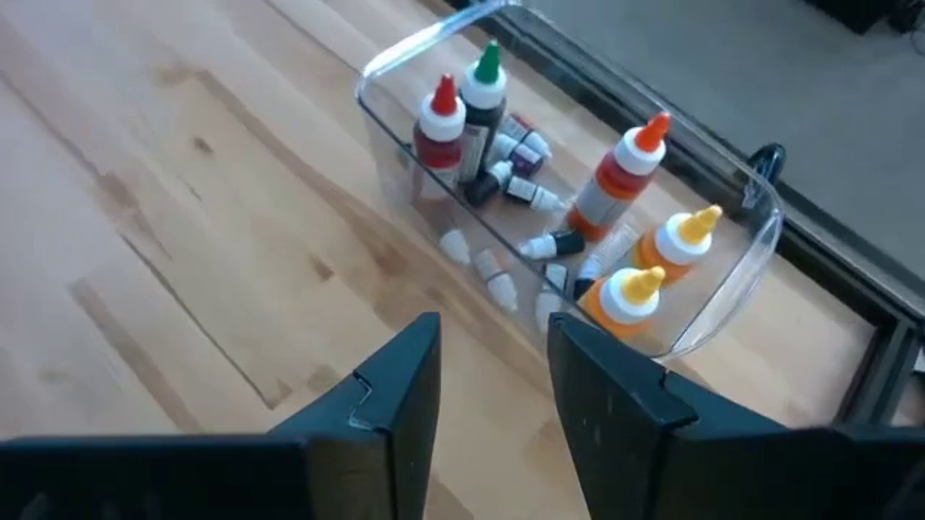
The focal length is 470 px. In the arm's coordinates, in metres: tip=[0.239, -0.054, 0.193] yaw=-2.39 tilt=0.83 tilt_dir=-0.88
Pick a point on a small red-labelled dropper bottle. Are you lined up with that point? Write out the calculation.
Small red-labelled dropper bottle: at (441, 120)
Going straight down, the gripper lands at: (454, 438)
Gap right in the image ≈ -0.015 m
Gap up in the image ≈ 0.166 m
Image right, in the arm's axes = (cos(yaw), sin(yaw)) = (cos(-2.39), sin(-2.39)) = (-0.731, -0.683)
Image up, in the arm's axes = (-sin(yaw), cos(yaw)) = (0.683, -0.731)
Move = gap right * image right + gap up * image up = -0.015 * (-0.731, -0.683) + 0.166 * (0.683, -0.731) = (0.124, -0.111) m
Goal = tip + move = (0.239, -0.054) + (0.124, -0.111) = (0.363, -0.165) m
Length of the move = sqrt(0.124^2 + (-0.111)^2) = 0.166 m
Lined up (within 0.02 m)? 0.166 >= 0.02, so no
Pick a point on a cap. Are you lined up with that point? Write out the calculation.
Cap: at (698, 224)
Going straight down, the gripper lands at: (454, 438)
Gap right in the image ≈ 0.125 m
Gap up in the image ≈ 0.098 m
Image right, in the arm's axes = (cos(yaw), sin(yaw)) = (cos(-2.39), sin(-2.39)) = (-0.731, -0.683)
Image up, in the arm's axes = (-sin(yaw), cos(yaw)) = (0.683, -0.731)
Move = gap right * image right + gap up * image up = 0.125 * (-0.731, -0.683) + 0.098 * (0.683, -0.731) = (-0.024, -0.157) m
Goal = tip + move = (0.239, -0.054) + (-0.024, -0.157) = (0.215, -0.211) m
Length of the move = sqrt((-0.024)^2 + (-0.157)^2) = 0.159 m
Lined up (within 0.02 m)? 0.159 >= 0.02, so no
